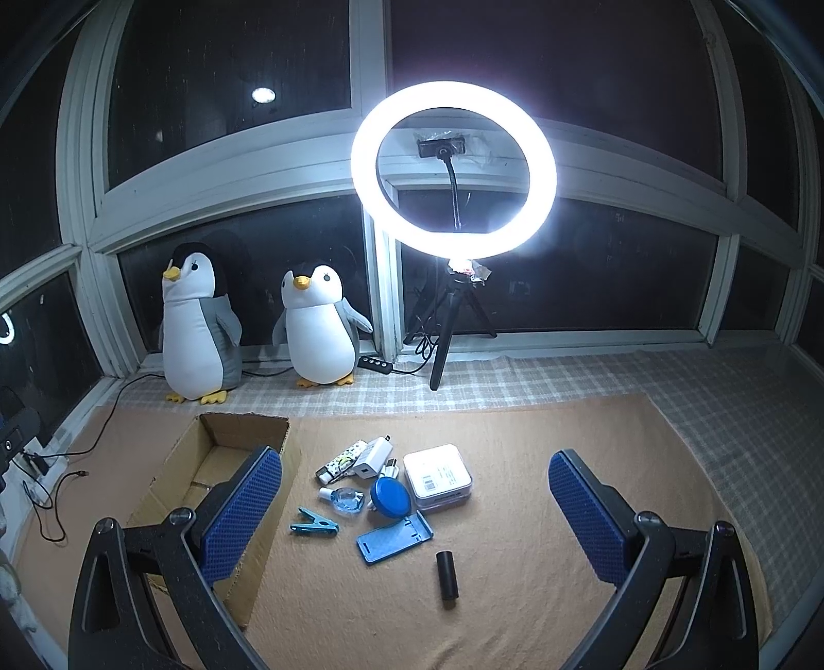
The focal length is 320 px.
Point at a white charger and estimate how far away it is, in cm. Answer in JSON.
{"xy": [370, 462], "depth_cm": 36.2}
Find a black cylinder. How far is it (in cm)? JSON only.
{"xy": [447, 578], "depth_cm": 24.9}
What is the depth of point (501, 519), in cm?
31.7
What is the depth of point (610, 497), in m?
0.07
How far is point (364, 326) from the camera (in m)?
0.52
